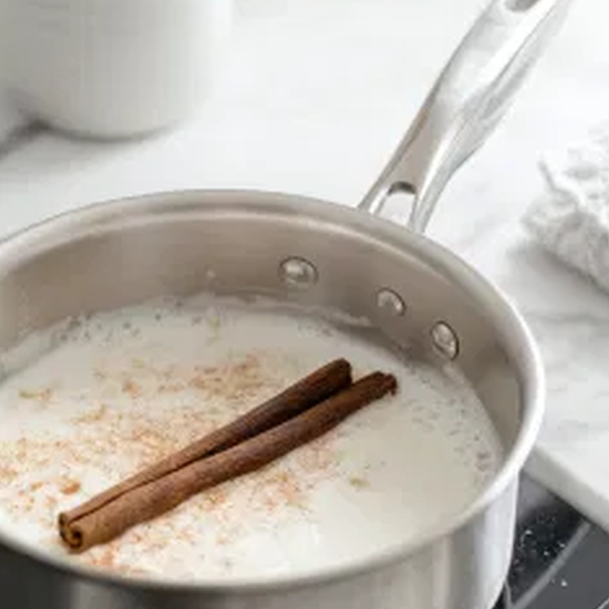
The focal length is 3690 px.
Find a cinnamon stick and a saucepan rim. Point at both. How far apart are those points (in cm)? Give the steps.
Cinnamon stick: pixel (218, 467), depth ≈ 106.3 cm
Saucepan rim: pixel (250, 206), depth ≈ 111.9 cm
Gap in the image plane ≈ 7.9 cm
Depth gap = 111.9 - 106.3 = 5.6 cm
Distance = sqrt(gap in the image plane^2 + depth gap^2) = sqrt(7.9^2 + 5.6^2) = 9.7 cm
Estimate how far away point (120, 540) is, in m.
1.041
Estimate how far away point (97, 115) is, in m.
1.265
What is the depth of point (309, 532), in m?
1.050
